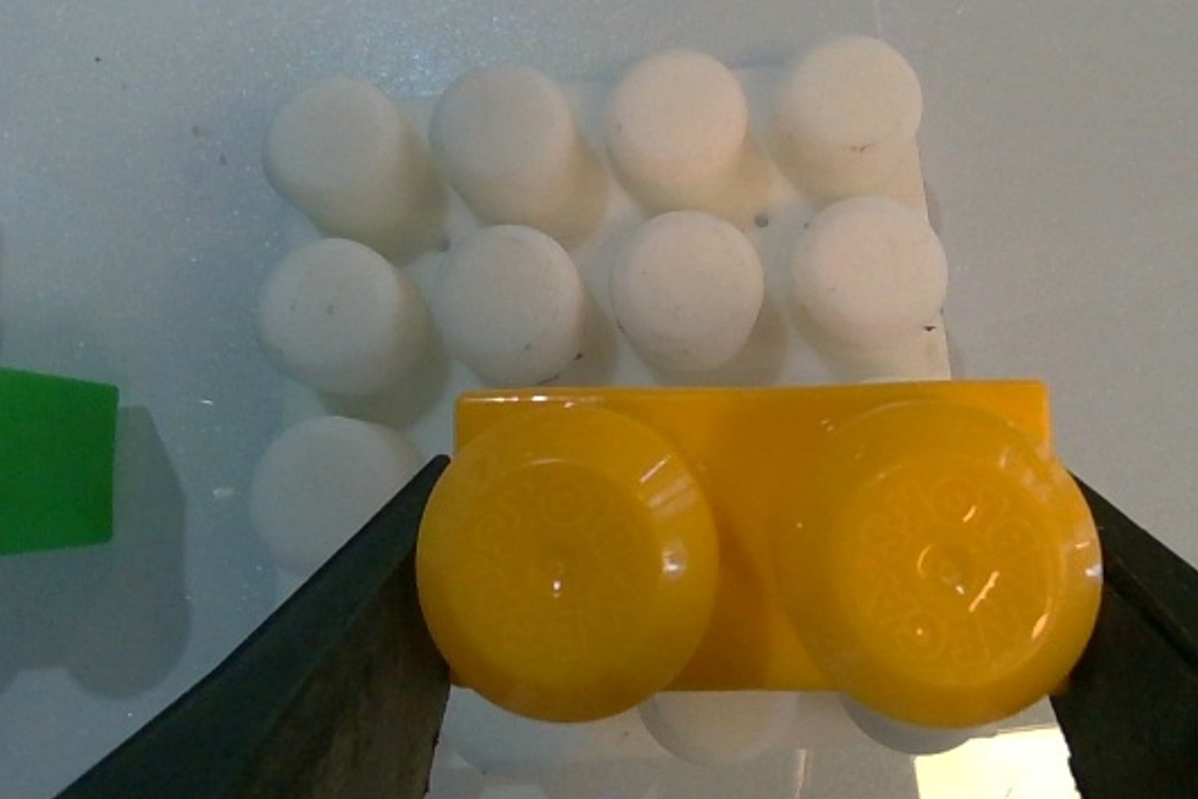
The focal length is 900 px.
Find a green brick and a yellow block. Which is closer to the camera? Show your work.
Green brick: at (19, 455), depth ≈ 14.9 cm
Yellow block: at (748, 557), depth ≈ 8.5 cm
Comparison: 8.5 < 14.9
Closer: yellow block
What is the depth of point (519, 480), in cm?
7.4
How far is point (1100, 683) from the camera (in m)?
0.083
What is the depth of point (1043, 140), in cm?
18.4
